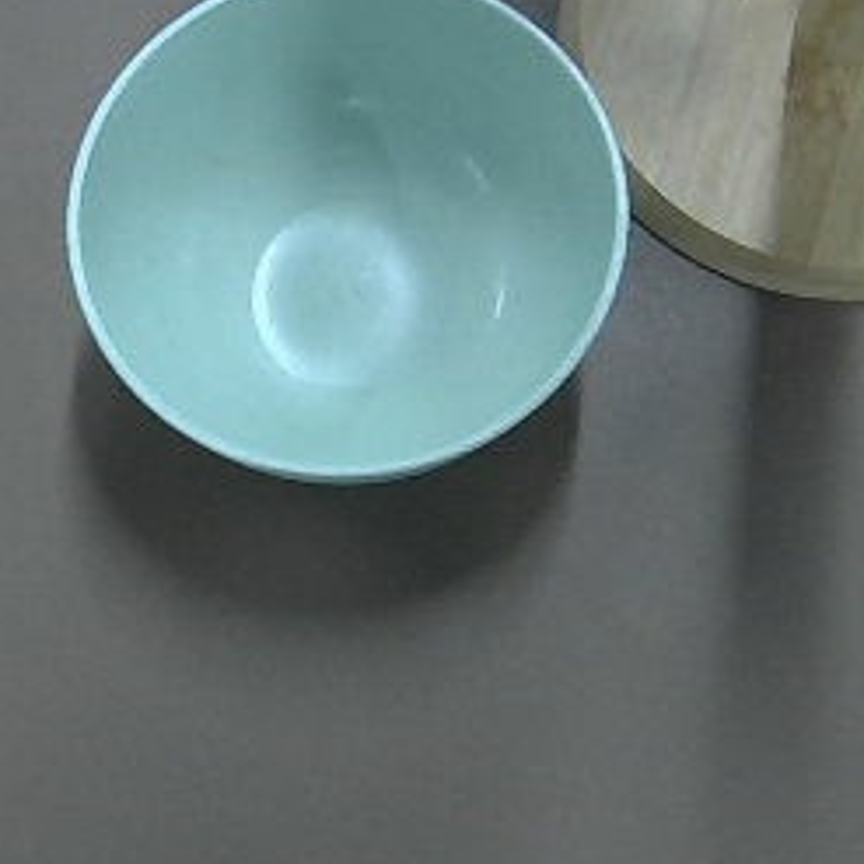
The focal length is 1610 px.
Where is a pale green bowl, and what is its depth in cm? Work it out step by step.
Pixel: (351, 197)
Opposite edges: (106, 100), (588, 341)
Span in the image = √((588 − 106)² + (341 − 100)²) = 539 px
Physical span ≈ 13.1 cm
Depth = focal length × physical span / span in the image = 1610 × 13.1 / 539 = 39.1 cm
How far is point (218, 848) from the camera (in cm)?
40.3
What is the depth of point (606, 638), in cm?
41.0
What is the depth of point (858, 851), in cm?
39.2
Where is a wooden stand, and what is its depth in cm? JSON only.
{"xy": [841, 22], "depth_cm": 41.3}
